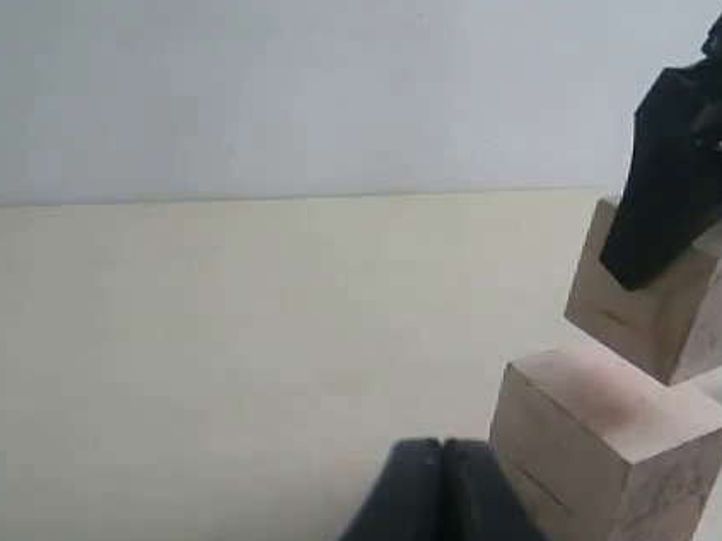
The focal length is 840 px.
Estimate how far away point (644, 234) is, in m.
0.34
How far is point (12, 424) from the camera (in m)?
0.43
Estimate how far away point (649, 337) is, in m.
0.35
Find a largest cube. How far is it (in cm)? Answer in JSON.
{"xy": [611, 454], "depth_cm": 35.4}
